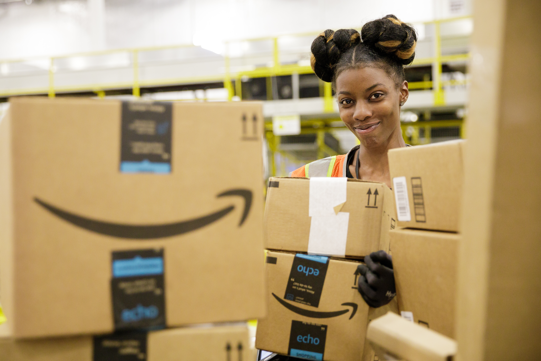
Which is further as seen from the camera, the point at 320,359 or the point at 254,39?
the point at 254,39

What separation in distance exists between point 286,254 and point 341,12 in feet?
26.2

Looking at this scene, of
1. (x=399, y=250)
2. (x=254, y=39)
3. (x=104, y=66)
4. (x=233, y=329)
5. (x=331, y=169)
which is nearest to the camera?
(x=233, y=329)

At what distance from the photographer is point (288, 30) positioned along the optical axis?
8.18 m

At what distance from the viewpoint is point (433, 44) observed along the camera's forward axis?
21.1ft

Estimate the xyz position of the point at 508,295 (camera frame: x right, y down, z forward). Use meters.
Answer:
(0.37, 0.18, 0.59)

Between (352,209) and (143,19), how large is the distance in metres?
9.15

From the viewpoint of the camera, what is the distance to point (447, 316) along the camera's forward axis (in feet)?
2.79

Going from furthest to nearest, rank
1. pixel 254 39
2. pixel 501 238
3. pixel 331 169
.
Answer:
pixel 254 39 → pixel 331 169 → pixel 501 238

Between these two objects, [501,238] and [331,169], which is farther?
[331,169]

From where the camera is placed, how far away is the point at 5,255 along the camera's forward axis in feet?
2.53

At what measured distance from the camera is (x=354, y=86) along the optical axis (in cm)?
163

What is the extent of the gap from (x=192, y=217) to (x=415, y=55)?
5.08ft

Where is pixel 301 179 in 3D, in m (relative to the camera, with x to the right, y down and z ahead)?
(0.09, 0.00, 1.14)

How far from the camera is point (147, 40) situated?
8.73m

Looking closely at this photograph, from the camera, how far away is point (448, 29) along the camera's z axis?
6613 mm

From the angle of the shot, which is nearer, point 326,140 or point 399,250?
point 399,250

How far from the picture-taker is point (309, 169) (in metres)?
1.91

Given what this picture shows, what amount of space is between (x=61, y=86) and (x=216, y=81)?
146 inches

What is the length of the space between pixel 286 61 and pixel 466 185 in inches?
261

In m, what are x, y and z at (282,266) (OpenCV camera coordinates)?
(0.03, 0.25, 1.10)

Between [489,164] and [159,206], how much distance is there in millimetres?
562

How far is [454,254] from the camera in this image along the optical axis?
82 centimetres
